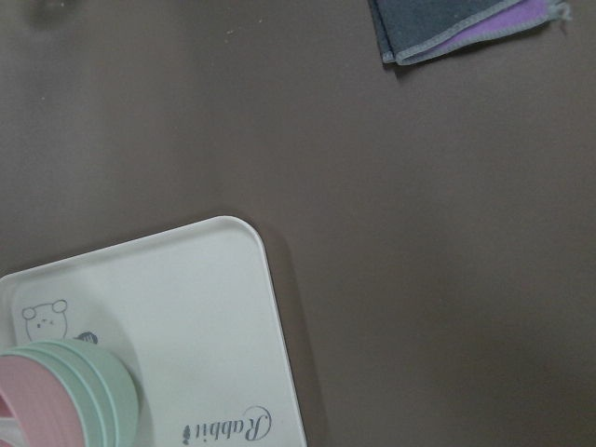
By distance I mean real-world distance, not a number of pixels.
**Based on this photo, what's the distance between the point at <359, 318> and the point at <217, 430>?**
0.159 m

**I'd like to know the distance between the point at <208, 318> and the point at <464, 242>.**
0.215 m

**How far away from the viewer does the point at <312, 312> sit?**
0.339 m

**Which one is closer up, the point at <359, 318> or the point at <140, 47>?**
the point at <359, 318>

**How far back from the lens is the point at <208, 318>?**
0.366 m

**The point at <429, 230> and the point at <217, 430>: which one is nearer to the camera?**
the point at <429, 230>

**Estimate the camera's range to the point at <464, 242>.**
0.304 m

